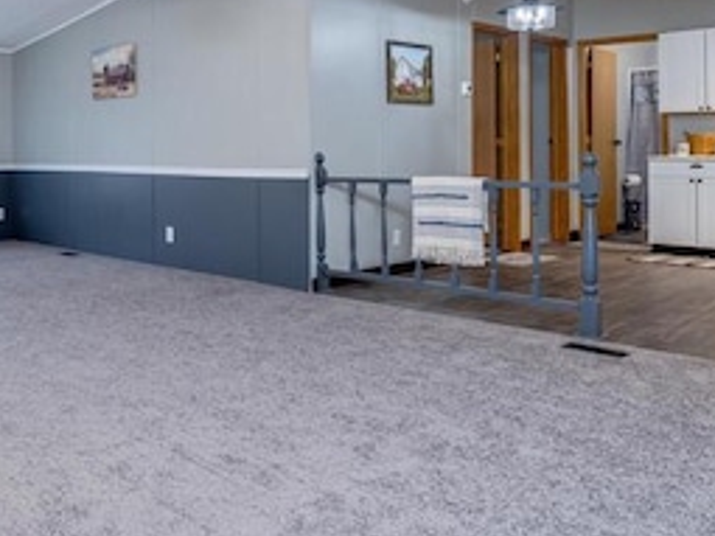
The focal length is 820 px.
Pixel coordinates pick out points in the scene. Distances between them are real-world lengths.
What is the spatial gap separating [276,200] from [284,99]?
75cm

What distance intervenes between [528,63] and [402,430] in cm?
595

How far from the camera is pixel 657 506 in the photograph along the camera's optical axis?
9.21 feet

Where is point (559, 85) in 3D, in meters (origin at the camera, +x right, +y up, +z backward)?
(1.98, 1.91, -9.07)

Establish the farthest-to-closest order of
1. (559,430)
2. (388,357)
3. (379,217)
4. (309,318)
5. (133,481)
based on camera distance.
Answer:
(379,217)
(309,318)
(388,357)
(559,430)
(133,481)

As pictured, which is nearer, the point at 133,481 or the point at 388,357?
the point at 133,481

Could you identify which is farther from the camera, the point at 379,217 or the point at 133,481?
the point at 379,217

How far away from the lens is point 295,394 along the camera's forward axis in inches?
144

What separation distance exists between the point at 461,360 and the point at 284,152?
230 centimetres

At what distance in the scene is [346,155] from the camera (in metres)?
6.21

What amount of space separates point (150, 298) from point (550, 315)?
8.31ft

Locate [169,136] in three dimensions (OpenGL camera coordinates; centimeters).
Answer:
(-158, 111, -676)

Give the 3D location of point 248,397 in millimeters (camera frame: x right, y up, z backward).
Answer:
(-480, -539, -3582)

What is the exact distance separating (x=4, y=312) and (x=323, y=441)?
9.15 ft

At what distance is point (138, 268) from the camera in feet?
22.7

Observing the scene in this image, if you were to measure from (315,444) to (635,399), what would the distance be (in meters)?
1.47

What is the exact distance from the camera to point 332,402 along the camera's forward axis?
3.57 m

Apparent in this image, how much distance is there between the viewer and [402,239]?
22.2 ft

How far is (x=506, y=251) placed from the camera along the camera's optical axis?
26.9ft

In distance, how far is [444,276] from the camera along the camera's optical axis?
22.5ft

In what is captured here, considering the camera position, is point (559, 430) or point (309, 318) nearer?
point (559, 430)

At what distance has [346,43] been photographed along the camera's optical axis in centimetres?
611

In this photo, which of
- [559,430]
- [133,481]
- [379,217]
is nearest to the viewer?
[133,481]
